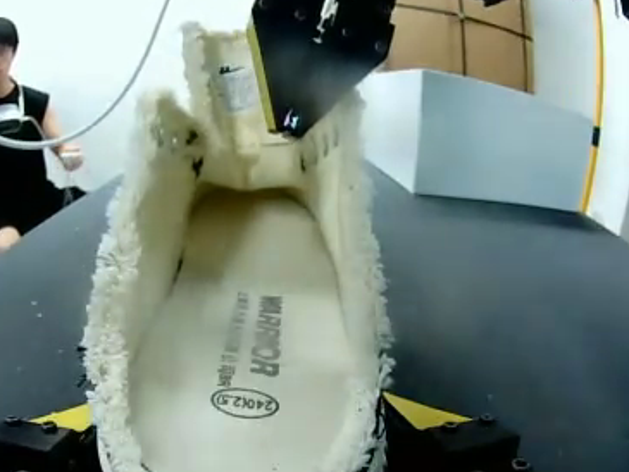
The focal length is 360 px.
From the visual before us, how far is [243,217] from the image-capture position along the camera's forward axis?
0.171m

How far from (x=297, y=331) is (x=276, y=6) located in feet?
0.349

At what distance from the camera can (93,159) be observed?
1510mm

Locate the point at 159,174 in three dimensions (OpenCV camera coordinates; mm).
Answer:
(-49, -21, 110)

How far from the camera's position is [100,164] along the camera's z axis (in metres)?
1.527

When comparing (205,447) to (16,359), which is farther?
(16,359)

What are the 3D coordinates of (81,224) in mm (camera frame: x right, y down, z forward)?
(-205, -14, 278)

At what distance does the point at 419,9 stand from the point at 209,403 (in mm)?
1591

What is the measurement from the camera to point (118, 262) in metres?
0.089

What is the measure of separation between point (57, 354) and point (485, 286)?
0.240m

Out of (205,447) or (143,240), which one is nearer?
(205,447)

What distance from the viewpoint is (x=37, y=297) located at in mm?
167

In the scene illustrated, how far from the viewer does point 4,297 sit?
162mm

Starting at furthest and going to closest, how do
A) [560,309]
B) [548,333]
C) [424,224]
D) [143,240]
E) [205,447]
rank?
[424,224]
[560,309]
[548,333]
[143,240]
[205,447]

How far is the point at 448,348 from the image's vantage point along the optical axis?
15.6cm

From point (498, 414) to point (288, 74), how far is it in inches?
5.60

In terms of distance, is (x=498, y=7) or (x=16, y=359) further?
(x=498, y=7)

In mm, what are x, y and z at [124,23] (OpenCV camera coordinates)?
(-778, -976, 1256)

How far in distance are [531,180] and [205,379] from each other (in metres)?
0.463

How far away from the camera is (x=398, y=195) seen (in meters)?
0.396

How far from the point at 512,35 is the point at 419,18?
46.8cm

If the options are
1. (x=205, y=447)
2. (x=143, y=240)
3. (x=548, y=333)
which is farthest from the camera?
(x=548, y=333)

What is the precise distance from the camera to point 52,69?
1281 mm
